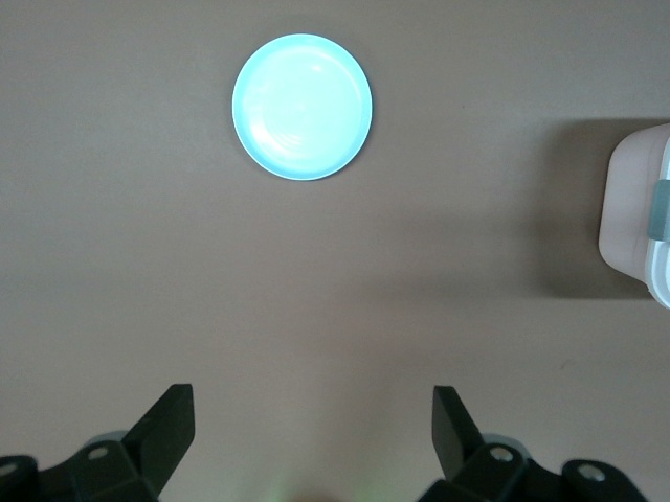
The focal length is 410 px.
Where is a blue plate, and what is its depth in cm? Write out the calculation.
Pixel: (300, 94)
Edge pixels: (302, 35), (302, 180)
Apparent size = 180 - 35 = 145 px
Actual size ≈ 18.6 cm
Depth = focal length · actual size / apparent size = 410 · 18.6 / 145 = 52.6 cm
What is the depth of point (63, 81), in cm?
54.9
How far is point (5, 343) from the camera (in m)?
0.626
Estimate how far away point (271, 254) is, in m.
0.596
